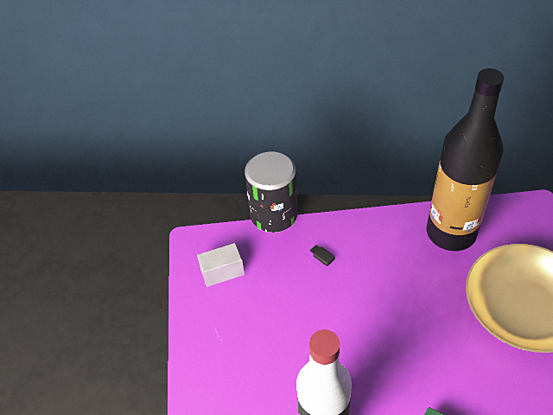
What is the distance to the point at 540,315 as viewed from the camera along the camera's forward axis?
0.93 metres

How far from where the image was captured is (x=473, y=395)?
0.86m

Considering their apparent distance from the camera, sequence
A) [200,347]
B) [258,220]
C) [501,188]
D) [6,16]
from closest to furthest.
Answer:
[200,347], [258,220], [6,16], [501,188]

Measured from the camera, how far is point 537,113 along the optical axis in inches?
52.59

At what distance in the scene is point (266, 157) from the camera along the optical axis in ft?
3.25

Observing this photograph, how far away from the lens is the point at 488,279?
0.96 meters

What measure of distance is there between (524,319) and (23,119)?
3.487ft

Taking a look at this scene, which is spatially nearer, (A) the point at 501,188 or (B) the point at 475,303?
(B) the point at 475,303

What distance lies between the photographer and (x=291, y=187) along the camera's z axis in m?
0.98

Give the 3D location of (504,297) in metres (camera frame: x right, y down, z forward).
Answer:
(0.318, 0.126, 0.947)

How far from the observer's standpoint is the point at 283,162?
38.74 inches

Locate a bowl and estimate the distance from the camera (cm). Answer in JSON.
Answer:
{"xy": [514, 295], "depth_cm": 94.9}

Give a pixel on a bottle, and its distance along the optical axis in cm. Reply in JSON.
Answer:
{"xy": [467, 169], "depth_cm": 86.7}

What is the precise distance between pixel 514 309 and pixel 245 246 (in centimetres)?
39.5

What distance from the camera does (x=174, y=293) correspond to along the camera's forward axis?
983 mm

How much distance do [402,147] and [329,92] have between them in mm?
218

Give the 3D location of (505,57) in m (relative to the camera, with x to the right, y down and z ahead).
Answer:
(0.418, -0.273, 1.234)

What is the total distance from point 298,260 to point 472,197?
0.876 ft

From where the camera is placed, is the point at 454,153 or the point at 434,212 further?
the point at 434,212
